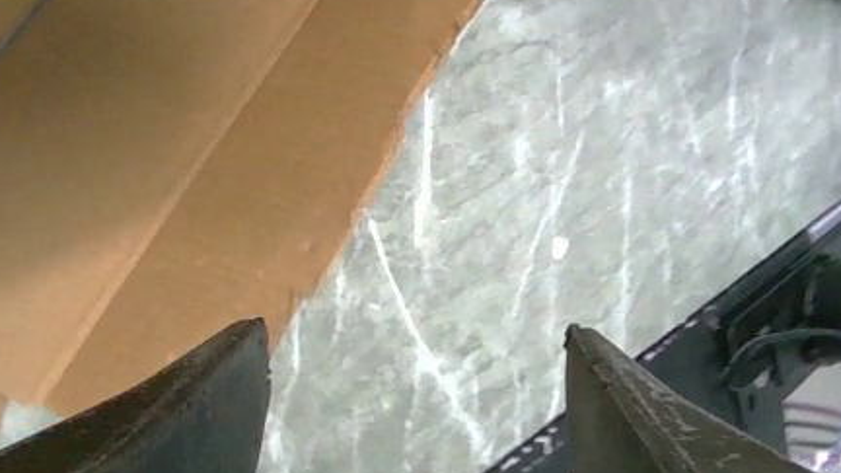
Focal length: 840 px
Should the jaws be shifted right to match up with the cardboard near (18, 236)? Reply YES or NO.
NO
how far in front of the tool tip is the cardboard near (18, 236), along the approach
Roughly 6.8 centimeters
